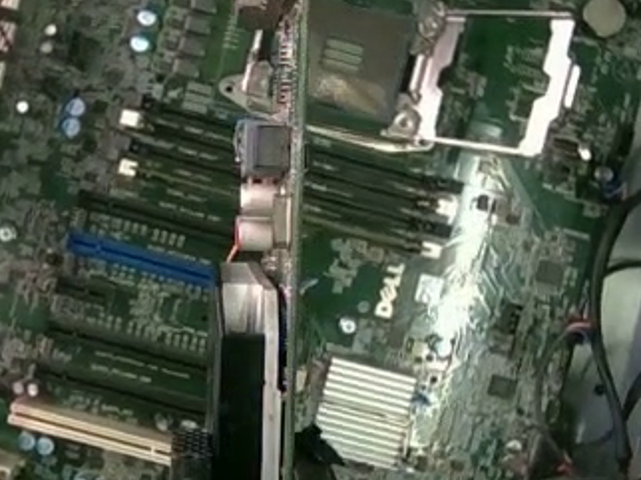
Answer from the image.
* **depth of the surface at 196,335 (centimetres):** 36
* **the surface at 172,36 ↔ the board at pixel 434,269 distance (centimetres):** 16
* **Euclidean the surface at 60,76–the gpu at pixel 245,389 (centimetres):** 26
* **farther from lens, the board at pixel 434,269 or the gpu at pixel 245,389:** board
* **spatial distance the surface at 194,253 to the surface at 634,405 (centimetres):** 21
